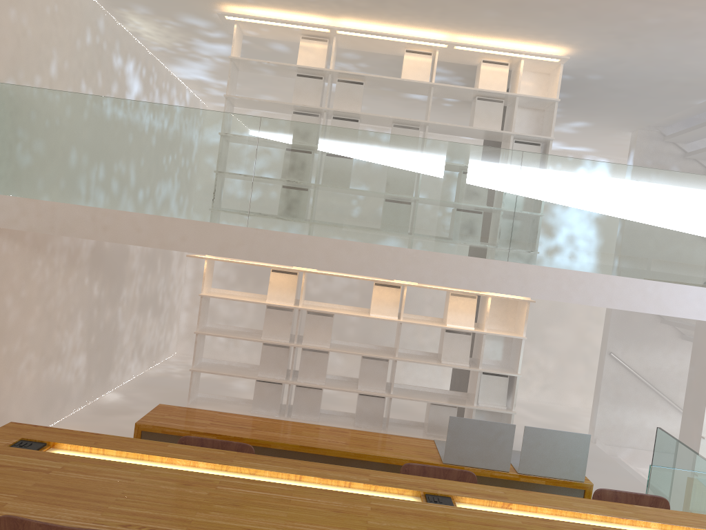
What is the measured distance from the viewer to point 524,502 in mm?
2155

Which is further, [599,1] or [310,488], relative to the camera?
[599,1]

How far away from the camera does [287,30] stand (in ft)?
17.5

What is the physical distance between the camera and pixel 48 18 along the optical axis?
15.6 ft

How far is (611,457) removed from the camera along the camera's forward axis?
7025 mm

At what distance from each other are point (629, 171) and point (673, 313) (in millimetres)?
1006

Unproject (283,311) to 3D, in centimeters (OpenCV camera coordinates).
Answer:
(-61, 41, 543)

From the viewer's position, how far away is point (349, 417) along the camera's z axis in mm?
5646

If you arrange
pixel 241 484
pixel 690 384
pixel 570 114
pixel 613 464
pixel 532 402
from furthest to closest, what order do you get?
pixel 532 402 > pixel 570 114 > pixel 613 464 > pixel 690 384 > pixel 241 484

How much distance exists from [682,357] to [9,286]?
24.0ft

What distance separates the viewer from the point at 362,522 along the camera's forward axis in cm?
183

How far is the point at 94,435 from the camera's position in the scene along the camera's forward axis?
2.25 m

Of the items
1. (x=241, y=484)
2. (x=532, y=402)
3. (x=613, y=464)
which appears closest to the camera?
(x=241, y=484)

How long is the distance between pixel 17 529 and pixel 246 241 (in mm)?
2819

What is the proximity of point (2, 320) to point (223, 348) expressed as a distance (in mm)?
4997

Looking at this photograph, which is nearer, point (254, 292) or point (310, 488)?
point (310, 488)

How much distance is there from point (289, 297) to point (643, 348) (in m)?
4.71

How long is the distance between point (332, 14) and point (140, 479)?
418 centimetres

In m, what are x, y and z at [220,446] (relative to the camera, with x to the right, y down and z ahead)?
(-0.66, 0.90, 3.04)

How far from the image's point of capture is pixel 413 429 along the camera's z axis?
18.2 feet

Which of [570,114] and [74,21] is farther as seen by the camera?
[570,114]

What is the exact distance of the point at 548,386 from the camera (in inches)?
374

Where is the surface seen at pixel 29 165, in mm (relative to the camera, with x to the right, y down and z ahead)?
(-2236, -685, 4233)
